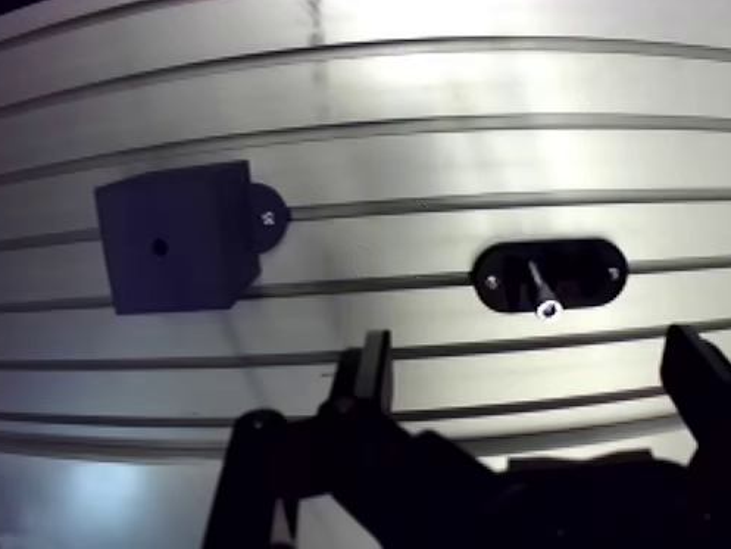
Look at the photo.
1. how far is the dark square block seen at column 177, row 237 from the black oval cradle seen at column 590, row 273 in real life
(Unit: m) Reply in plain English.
The 3D distance between the black oval cradle seen at column 590, row 273 and the dark square block seen at column 177, row 237 comes to 0.243 m.
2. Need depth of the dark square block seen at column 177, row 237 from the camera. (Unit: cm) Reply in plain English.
The depth of the dark square block seen at column 177, row 237 is 27.9 cm.
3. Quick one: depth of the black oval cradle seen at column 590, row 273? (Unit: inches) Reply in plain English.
Measured from the camera, the black oval cradle seen at column 590, row 273 is 13.5 in away.
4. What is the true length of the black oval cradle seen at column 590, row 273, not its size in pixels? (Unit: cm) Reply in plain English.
The actual length of the black oval cradle seen at column 590, row 273 is close to 10.5 cm.
